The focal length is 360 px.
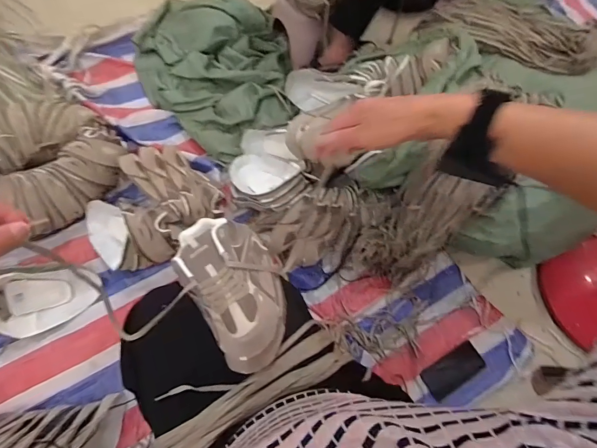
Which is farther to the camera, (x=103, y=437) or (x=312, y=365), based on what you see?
(x=103, y=437)

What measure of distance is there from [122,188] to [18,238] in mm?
815

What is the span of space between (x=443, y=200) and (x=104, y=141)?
2.779ft

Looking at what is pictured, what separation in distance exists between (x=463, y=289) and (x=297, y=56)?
908 mm

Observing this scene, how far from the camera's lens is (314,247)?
3.027ft

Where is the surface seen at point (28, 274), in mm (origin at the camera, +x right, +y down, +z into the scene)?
(-636, 119, 846)

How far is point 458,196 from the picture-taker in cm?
79.2

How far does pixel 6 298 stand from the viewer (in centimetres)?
84.7

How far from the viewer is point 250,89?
1116 mm

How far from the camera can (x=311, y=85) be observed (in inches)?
37.53

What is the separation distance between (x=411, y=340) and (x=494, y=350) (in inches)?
7.77

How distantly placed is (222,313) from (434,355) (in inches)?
23.95

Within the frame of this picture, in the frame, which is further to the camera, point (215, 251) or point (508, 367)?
point (508, 367)

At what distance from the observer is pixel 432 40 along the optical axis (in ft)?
2.82

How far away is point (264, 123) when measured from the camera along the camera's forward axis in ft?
3.48

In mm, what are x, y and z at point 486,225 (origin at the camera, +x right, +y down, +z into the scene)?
(421, 4, 808)

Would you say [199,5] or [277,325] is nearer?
[277,325]

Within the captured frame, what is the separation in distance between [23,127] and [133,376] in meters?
0.73

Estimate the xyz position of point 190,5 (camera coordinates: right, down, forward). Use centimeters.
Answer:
(-36.8, -74.0, 122.2)

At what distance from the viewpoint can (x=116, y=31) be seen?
50.59 inches

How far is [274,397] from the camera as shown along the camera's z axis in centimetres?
52.0

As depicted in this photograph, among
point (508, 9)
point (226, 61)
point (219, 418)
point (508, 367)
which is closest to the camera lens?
point (219, 418)

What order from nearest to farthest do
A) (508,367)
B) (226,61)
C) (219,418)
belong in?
1. (219,418)
2. (508,367)
3. (226,61)
